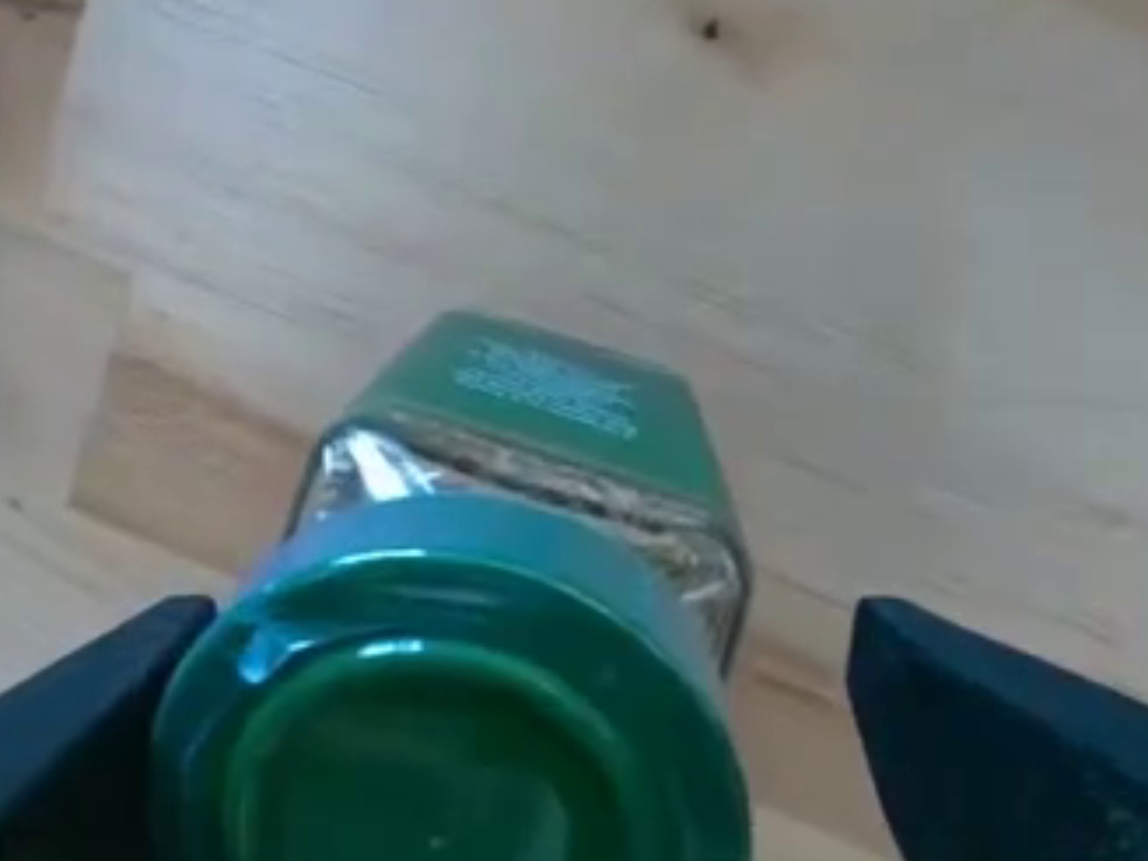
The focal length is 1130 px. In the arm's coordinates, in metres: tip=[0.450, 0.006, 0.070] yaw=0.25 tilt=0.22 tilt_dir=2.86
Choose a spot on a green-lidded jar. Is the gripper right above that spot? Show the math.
Green-lidded jar: at (467, 778)
Where the gripper would land: (542, 638)
Gap right in the image ≈ -0.002 m
Gap up in the image ≈ 0.004 m
Image right, in the arm's axes = (cos(yaw), sin(yaw)) = (cos(0.25), sin(0.25)) = (0.969, 0.247)
Image up, in the arm's axes = (-sin(yaw), cos(yaw)) = (-0.247, 0.969)
Move = gap right * image right + gap up * image up = -0.002 * (0.969, 0.247) + 0.004 * (-0.247, 0.969) = (-0.003, 0.003) m
New position = tip + move = (0.450, 0.006) + (-0.003, 0.003) = (0.447, 0.009) m
Length of the move = sqrt((-0.003)^2 + 0.003^2) = 0.004 m
Lined up (within 0.02 m)? 0.004 < 0.02, so yes
